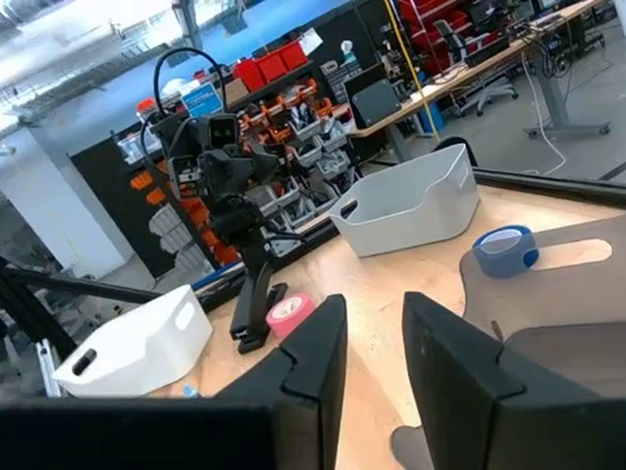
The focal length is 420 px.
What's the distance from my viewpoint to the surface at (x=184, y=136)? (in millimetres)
603 mm
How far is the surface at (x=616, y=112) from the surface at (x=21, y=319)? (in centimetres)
357.5 cm
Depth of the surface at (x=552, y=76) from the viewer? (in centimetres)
287.1 cm
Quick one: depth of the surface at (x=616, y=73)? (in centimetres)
364.3 cm
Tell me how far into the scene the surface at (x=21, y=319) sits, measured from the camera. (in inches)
27.1 in
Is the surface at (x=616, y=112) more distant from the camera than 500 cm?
no
